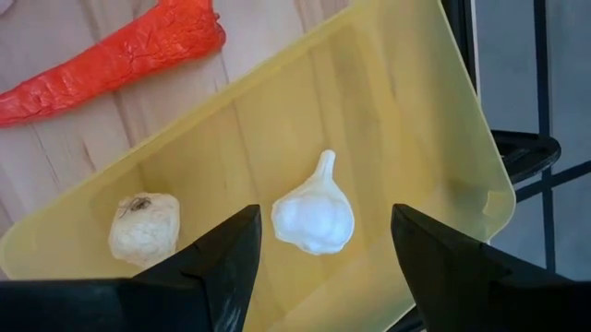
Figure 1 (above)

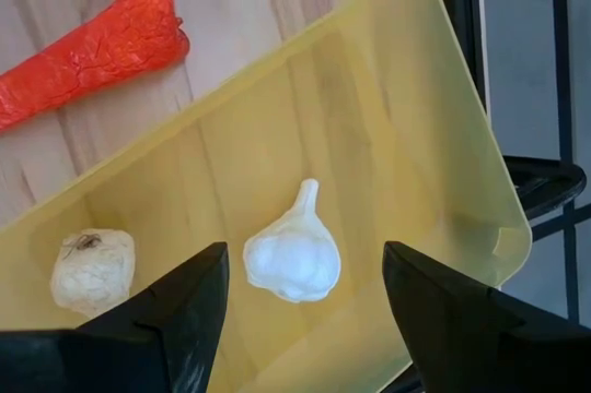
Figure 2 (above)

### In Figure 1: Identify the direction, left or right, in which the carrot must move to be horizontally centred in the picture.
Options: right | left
right

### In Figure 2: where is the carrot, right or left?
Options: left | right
left

